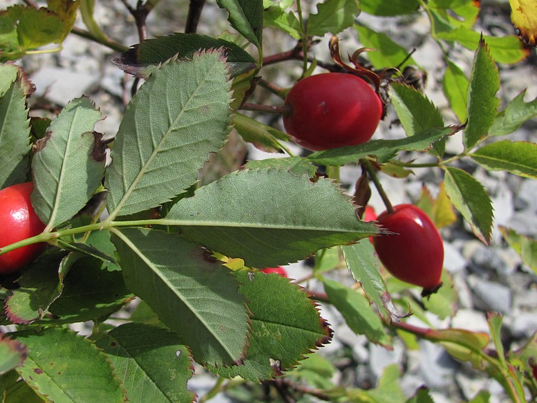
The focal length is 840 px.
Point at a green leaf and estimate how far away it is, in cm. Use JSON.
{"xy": [269, 217], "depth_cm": 12.7}
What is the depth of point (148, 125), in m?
0.131
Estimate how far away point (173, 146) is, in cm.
13.1
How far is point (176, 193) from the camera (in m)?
0.131
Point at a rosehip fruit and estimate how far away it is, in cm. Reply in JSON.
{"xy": [332, 111], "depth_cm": 16.3}
